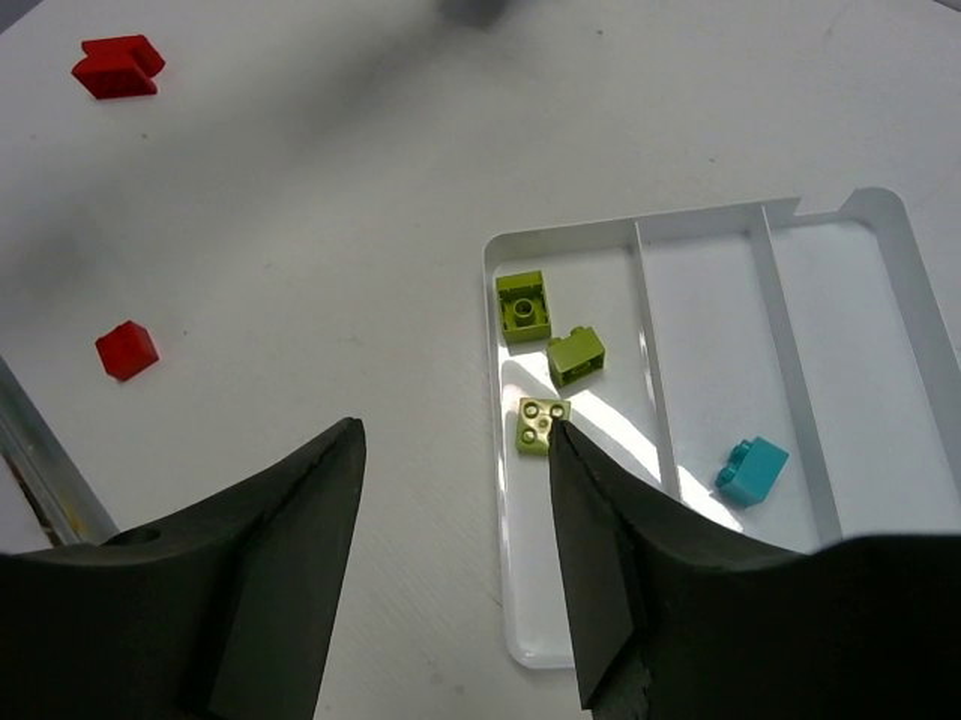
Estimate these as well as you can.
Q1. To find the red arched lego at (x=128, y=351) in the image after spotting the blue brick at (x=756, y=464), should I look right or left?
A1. left

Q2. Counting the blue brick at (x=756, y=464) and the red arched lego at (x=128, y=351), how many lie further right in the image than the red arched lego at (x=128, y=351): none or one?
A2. one

